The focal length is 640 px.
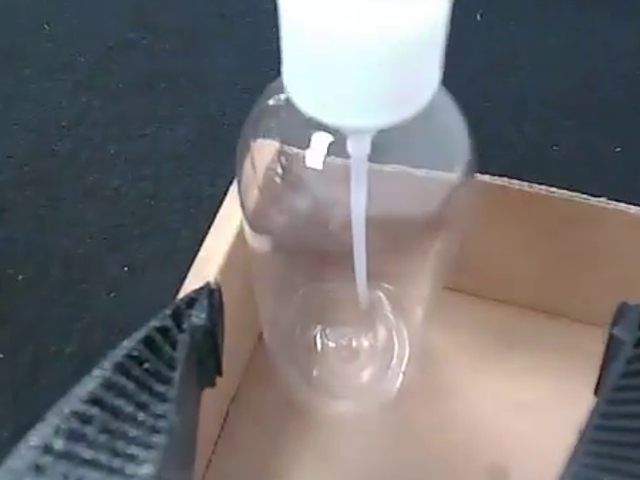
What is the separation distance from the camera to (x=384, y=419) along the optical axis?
6.94 inches

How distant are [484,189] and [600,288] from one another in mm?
44

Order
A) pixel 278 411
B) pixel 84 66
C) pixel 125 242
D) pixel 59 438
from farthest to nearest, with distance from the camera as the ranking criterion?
1. pixel 84 66
2. pixel 125 242
3. pixel 278 411
4. pixel 59 438

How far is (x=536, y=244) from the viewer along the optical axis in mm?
178

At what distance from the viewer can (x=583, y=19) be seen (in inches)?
10.51

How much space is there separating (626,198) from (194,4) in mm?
187

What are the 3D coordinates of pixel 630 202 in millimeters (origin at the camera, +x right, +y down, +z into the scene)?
(101, -12, 215)

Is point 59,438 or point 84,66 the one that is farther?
point 84,66

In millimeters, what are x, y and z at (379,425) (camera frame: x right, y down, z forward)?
(16, 50, 175)

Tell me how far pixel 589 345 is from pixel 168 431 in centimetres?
13.5

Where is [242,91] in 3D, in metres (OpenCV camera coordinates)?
(-0.030, -0.057, 0.245)

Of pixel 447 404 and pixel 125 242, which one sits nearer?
pixel 447 404

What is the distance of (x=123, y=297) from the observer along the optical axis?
19.6 cm

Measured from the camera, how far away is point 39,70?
0.252 meters

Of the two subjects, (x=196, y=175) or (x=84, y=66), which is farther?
(x=84, y=66)

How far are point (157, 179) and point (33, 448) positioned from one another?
5.57 inches

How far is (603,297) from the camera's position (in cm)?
18.3

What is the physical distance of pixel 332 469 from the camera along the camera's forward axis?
0.555ft

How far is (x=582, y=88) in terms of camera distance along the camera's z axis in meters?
0.245

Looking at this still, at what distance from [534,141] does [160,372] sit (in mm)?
171

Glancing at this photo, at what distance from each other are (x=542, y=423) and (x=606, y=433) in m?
0.089

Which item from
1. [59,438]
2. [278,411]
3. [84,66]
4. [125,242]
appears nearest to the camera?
[59,438]

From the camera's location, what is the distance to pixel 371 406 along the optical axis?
0.177m
